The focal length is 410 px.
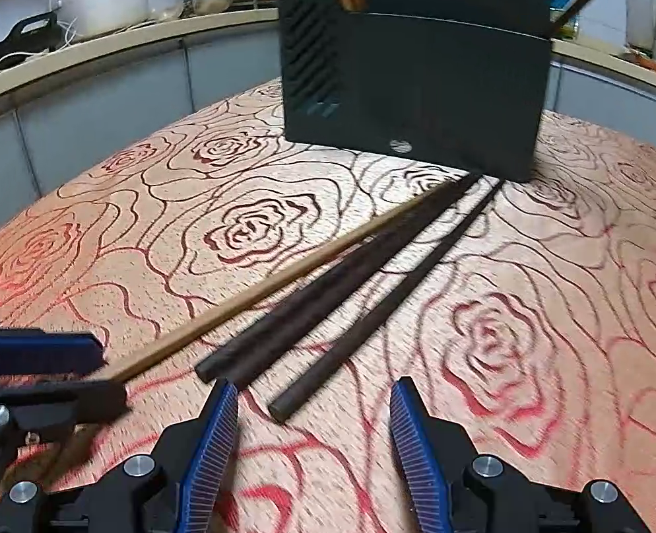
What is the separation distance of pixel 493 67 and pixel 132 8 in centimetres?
109.2

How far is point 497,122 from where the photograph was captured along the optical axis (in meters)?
0.266

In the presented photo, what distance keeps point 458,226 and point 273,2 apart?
142.6 centimetres

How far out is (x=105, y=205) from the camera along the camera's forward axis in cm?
25.5

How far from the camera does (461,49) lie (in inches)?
9.59

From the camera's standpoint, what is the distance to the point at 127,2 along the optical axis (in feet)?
2.793

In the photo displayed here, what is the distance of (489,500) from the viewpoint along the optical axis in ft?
0.220

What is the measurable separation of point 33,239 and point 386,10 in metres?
0.316

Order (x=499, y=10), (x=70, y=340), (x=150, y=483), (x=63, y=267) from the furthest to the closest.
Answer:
1. (x=499, y=10)
2. (x=63, y=267)
3. (x=70, y=340)
4. (x=150, y=483)

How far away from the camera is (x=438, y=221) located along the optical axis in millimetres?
233

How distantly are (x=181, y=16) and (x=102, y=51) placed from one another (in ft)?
2.019

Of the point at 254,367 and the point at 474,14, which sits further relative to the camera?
the point at 474,14

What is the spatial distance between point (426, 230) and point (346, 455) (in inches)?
5.56

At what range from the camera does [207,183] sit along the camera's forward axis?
277 millimetres

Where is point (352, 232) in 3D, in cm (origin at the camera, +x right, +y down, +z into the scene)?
(1.3, -1.8, 21.9)

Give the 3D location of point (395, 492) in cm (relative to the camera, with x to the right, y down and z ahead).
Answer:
(2.1, 6.8, 10.8)

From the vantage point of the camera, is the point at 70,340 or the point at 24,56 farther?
the point at 24,56

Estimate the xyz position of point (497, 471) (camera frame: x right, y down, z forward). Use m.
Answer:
(0.036, 0.042, 0.073)

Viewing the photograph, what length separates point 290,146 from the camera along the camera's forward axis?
33.0 cm

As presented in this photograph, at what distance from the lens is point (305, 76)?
30.1 cm

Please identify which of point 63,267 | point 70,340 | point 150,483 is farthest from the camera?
point 63,267

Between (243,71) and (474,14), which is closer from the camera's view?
(474,14)

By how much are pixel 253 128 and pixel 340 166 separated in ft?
0.428
